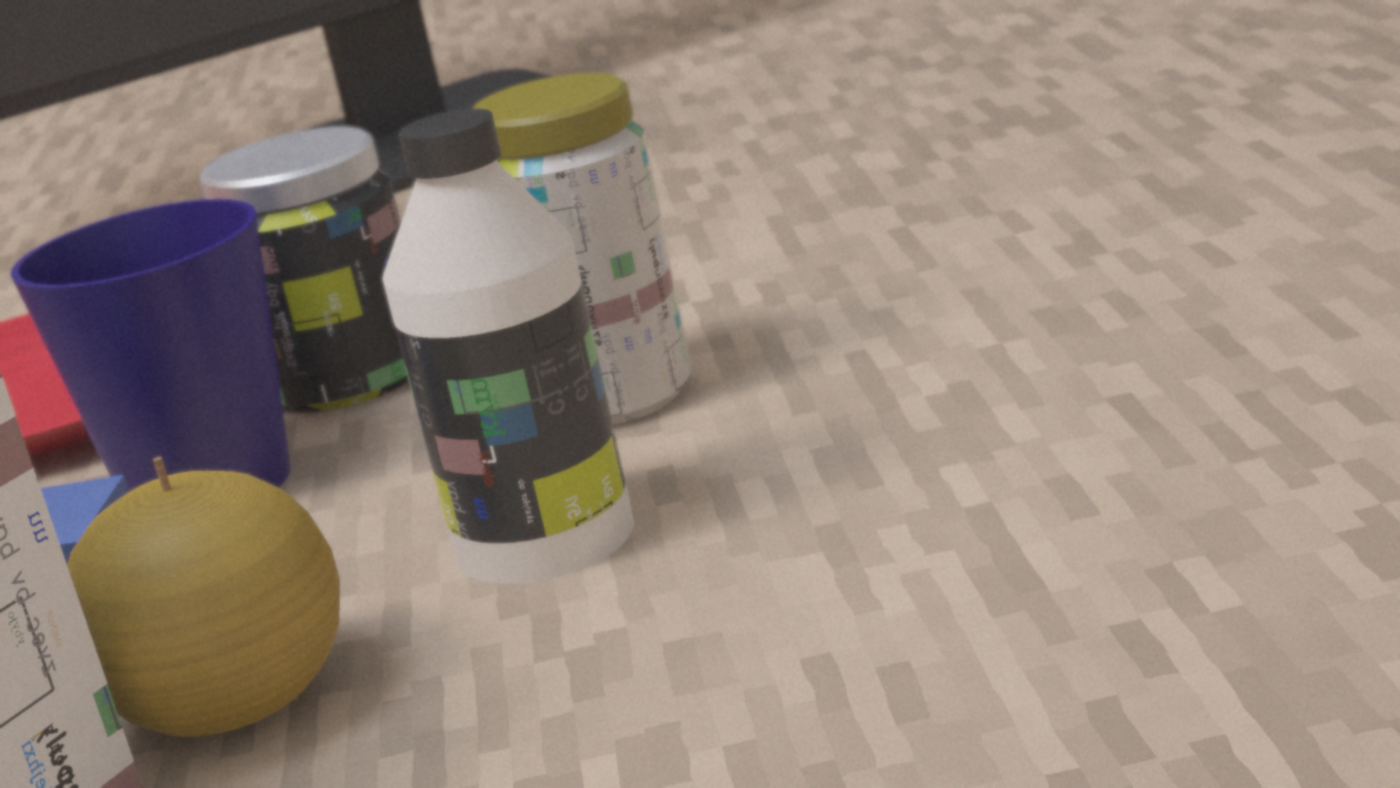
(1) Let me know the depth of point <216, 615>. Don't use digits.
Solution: fifty-seven centimetres
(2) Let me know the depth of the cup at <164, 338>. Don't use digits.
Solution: seventy-three centimetres
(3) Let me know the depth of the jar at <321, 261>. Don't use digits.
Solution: eighty-two centimetres
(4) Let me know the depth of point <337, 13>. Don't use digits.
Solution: one hundred eighteen centimetres
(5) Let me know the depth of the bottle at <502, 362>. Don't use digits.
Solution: sixty-four centimetres
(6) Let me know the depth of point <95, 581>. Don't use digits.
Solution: fifty-eight centimetres
